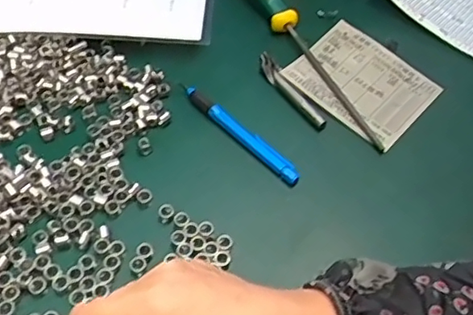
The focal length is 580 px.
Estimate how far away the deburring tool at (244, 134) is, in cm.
44.8
